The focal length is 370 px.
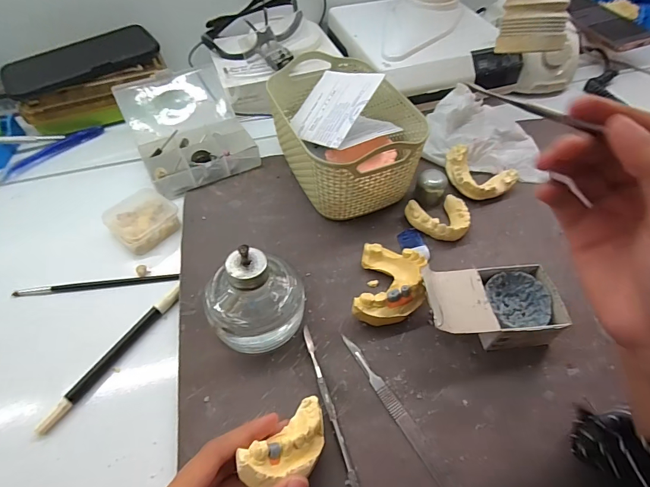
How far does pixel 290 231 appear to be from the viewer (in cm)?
37.0

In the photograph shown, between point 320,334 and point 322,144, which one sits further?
point 322,144

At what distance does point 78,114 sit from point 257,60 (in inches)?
8.85

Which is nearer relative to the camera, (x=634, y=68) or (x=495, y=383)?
(x=495, y=383)

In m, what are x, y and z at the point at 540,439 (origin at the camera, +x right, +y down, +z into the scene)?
(0.148, 0.135, 0.257)

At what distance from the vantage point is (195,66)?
0.465 m

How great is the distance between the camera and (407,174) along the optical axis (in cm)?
35.1

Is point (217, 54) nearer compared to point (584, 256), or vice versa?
point (584, 256)

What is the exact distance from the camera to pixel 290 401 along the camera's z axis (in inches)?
10.71

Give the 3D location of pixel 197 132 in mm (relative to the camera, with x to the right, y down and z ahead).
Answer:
(-147, -128, 433)

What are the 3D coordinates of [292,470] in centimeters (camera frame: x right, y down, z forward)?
(-1.9, 13.1, 21.7)

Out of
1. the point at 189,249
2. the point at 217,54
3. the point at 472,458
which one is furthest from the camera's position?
the point at 217,54

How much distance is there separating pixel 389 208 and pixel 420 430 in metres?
0.204

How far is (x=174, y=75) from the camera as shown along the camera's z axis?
1.417 feet

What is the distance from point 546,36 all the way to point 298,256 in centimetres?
30.8

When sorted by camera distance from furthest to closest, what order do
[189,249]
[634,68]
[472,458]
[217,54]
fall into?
[634,68] > [217,54] > [189,249] > [472,458]

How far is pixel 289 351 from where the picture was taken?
29.4cm

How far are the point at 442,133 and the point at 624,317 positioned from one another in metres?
0.282

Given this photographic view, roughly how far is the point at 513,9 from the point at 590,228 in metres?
0.263

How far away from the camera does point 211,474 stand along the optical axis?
204mm

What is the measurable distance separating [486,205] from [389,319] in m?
0.178

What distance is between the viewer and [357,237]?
0.367 m

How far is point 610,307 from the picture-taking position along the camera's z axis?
0.209m
